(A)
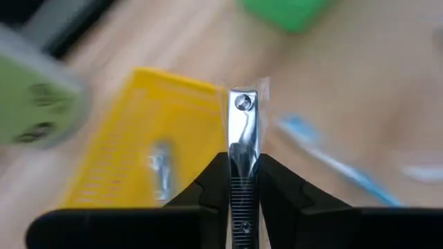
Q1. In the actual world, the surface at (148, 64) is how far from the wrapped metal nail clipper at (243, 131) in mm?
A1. 228 mm

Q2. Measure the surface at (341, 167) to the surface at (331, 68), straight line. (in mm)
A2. 104 mm

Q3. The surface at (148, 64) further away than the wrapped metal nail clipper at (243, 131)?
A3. yes

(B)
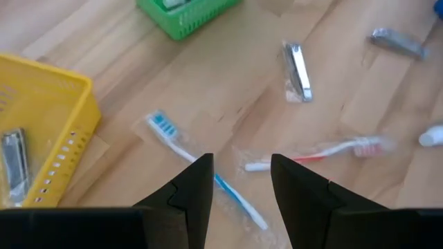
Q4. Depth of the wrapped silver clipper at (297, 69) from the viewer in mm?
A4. 276 mm

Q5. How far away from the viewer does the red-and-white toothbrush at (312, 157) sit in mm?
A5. 246 mm

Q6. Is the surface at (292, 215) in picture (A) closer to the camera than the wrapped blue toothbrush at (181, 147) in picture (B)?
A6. yes

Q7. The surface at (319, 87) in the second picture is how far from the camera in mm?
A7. 277 mm

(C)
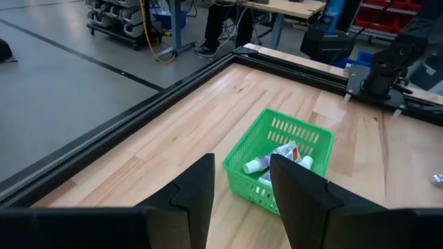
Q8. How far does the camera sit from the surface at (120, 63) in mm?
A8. 2491 mm

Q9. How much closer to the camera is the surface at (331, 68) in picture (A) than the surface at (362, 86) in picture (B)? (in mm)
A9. 52 mm

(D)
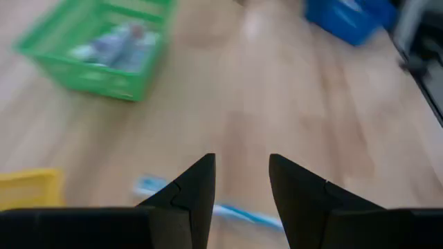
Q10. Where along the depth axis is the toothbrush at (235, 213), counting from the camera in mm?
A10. 201 mm

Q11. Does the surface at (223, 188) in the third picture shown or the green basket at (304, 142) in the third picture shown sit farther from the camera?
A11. the green basket at (304, 142) in the third picture shown

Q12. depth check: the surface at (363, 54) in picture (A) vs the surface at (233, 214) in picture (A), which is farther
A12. the surface at (363, 54) in picture (A)

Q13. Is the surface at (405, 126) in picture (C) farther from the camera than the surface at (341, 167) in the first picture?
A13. yes

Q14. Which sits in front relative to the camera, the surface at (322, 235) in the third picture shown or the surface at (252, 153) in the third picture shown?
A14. the surface at (322, 235) in the third picture shown

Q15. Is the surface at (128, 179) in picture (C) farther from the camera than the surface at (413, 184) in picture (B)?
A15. yes

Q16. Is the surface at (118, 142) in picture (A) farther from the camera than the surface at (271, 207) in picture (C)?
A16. no

